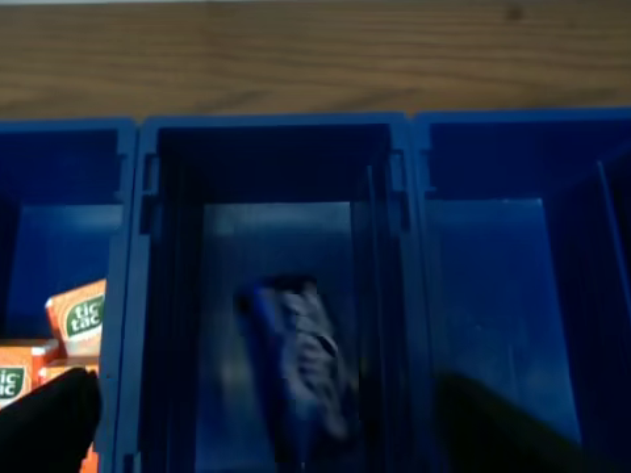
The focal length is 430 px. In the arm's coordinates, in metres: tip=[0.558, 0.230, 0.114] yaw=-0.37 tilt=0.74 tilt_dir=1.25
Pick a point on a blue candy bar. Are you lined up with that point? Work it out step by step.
Blue candy bar: at (300, 355)
Where the gripper would land if lowered vertically: (281, 362)
Offset right in the image ≈ 0.008 m
Offset up in the image ≈ 0.003 m
Image right, in the arm's axes = (cos(yaw), sin(yaw)) = (cos(-0.37), sin(-0.37)) = (0.932, -0.362)
Image up, in the arm's axes = (-sin(yaw), cos(yaw)) = (0.362, 0.932)
Move = offset right × image right + offset up × image up = 0.008 × (0.932, -0.362) + 0.003 × (0.362, 0.932) = (0.009, 0.000) m
New position = tip + move = (0.558, 0.230) + (0.009, 0.000) = (0.567, 0.230) m
Length of the move = √(0.009² + 0.000²) = 0.009 m
Lined up (within 0.02 m)? 0.009 < 0.02, so yes
